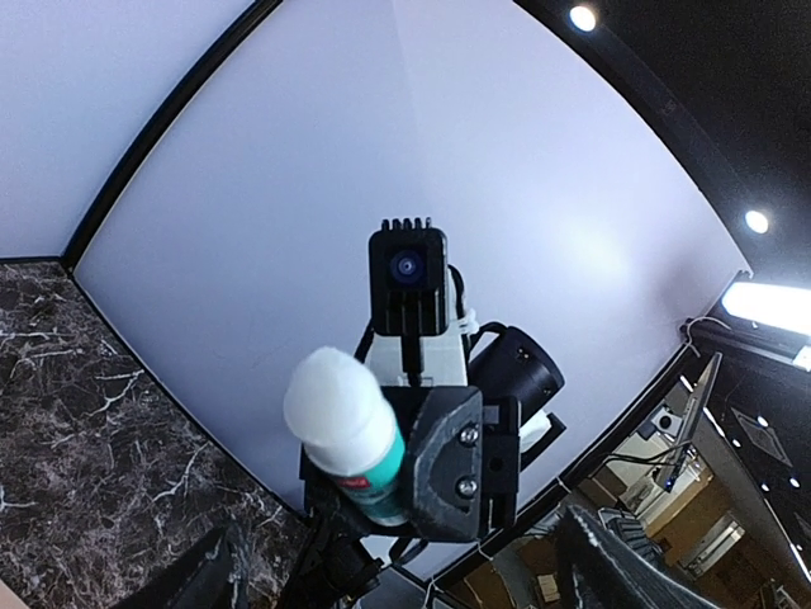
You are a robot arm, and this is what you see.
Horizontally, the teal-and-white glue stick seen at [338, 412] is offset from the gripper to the left.
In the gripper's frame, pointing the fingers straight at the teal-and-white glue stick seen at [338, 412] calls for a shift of 1.3 cm to the left and 3.4 cm up.
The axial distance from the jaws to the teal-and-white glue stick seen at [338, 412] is 0.5 cm.
